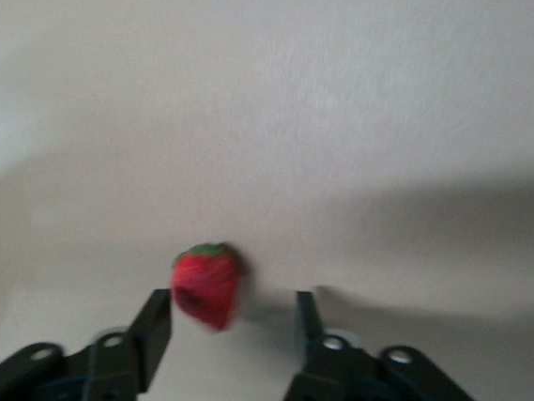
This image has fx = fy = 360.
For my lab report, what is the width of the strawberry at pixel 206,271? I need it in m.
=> Around 0.031 m
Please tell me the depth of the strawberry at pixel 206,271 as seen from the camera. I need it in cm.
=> Around 16.3 cm
